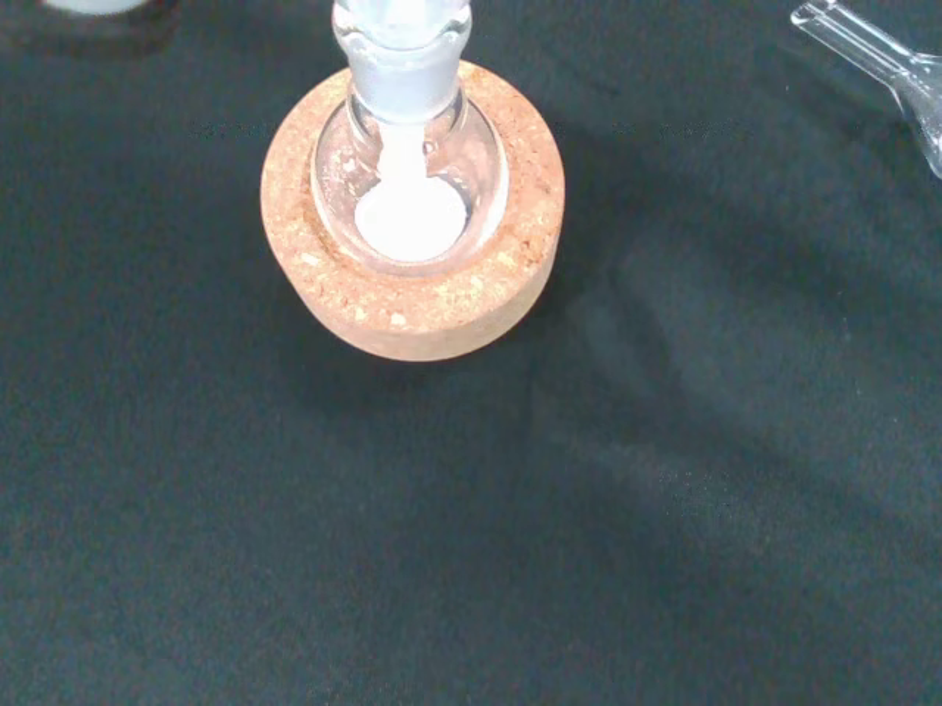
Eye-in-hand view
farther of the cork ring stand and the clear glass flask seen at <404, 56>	The cork ring stand
